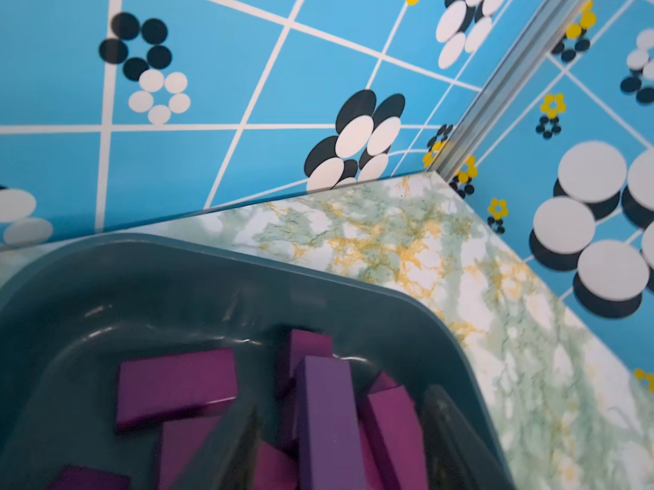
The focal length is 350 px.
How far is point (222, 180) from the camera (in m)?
0.316
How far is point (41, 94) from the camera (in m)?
0.185
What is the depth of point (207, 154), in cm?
28.4
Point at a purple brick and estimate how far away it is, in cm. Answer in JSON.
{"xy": [333, 476], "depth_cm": 16.6}
